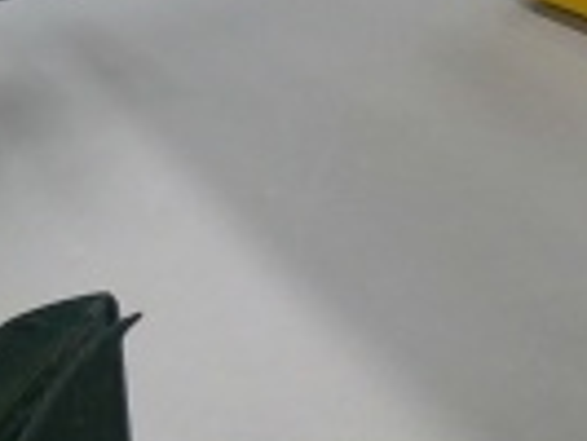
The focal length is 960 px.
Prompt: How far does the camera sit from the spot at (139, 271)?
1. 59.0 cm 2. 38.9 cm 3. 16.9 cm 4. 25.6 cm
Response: 4

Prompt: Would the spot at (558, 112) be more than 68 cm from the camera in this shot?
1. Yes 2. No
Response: 2

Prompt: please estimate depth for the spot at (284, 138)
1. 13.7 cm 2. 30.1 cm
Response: 2

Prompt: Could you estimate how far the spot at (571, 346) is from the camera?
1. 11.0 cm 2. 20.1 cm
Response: 2

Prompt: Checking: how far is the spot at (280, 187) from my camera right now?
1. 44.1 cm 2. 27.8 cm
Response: 2

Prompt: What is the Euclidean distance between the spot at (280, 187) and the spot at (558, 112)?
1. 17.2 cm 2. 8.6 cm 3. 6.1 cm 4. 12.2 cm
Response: 2

